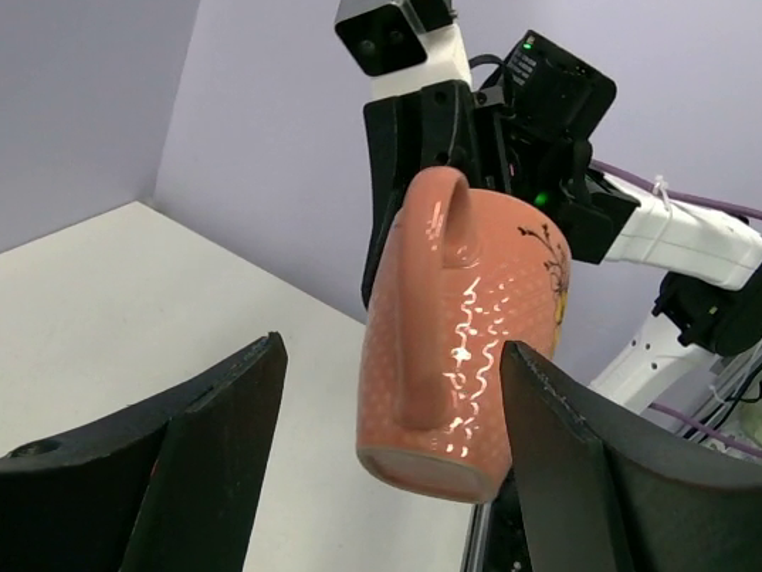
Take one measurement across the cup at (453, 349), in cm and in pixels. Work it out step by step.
True size ≈ 11.5 cm
Opposite edges: (411, 491), (500, 193)
Size in pixels = √((500 − 411)² + (491 − 193)²) = 311 px
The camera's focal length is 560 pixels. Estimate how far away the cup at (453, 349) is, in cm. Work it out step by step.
Depth = focal length × true size ÷ size in pixels = 560 × 11.5 ÷ 311 = 20.7 cm
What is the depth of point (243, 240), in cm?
99.9
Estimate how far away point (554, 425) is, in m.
0.098
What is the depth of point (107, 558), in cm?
6.6
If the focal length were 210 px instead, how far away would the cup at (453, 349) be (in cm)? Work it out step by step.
Depth = focal length × true size ÷ size in pixels = 210 × 11.5 ÷ 311 = 7.8 cm
